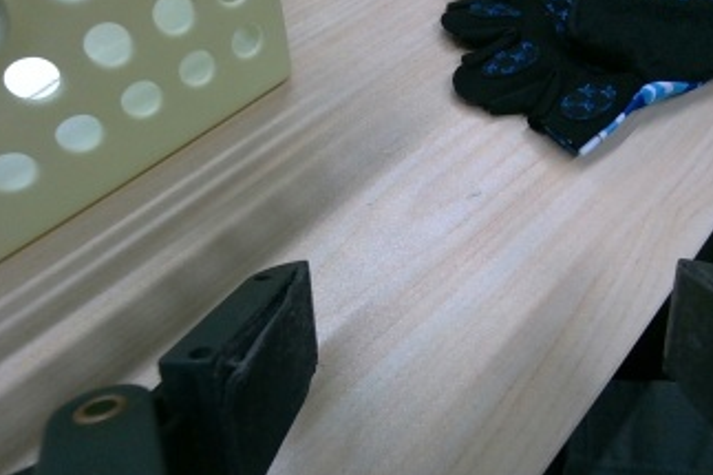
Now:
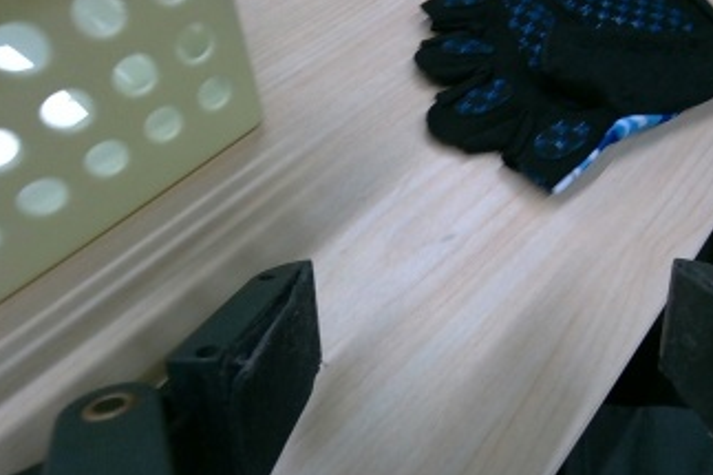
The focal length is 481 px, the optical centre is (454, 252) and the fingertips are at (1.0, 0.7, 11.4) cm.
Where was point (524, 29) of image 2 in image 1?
out of view
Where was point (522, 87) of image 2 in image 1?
[549, 50]
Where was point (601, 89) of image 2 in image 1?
[629, 54]
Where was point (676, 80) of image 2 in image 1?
[704, 48]
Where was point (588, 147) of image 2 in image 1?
[615, 110]
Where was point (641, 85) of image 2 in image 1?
[669, 51]
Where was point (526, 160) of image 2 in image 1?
[551, 122]
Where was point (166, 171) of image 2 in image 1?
[199, 117]
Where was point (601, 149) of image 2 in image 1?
[627, 113]
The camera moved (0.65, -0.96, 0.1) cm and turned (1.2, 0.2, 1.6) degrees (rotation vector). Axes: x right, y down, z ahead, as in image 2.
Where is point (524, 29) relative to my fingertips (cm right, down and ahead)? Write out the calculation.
In image 1: out of view, so can't triangulate
Depth ≈ 17.4 cm
Right of the camera = (x − centre x) × depth ÷ focal length = (524 − 454) × 17.4 ÷ 481 = 2.5 cm
Down from the camera = (y − centre y) × depth ÷ focal length = (29 − 252) × 17.4 ÷ 481 = -8.1 cm
From the fingertips = (right, down, depth) − fingertips = (2.5, -8.1, 17.4) − (1.0, 0.7, 11.4) = (1.5, -8.8, 6.0) cm
Would closing now pinch that exact spot? no
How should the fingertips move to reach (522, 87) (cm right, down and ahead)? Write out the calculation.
In image 1: (549, 50)
Lens distortion: small
Without the rotation = (549, 50) rotated by (-1.2, -0.2, -1.6) degrees = (541, 59)
Parallax in y = 59 − 87 = -28 px
Pixels from centre = 59 − 252 = -193 px
Depth = (focal length × move down − pixels from centre × move ahead) ÷ parallax = (481 × (-0.96) − (-193) × 0.1) ÷ (-28) = (-461.76 − (-19.3)) ÷ (-28) = -442.46 ÷ (-28) = 15.8 cm
Right of the camera = (x − centre x) × depth ÷ focal length = (522 − 454) × 15.8 ÷ 481 = 2.2 cm
Down from the camera = (y − centre y) × depth ÷ focal length = (87 − 252) × 15.8 ÷ 481 = -5.4 cm
From the fingertips = (right, down, depth) − fingertips = (2.2, -5.4, 15.8) − (1.0, 0.7, 11.4) = (1.2, -6.1, 4.4) cm
Would closing now pinch that exact spot? no
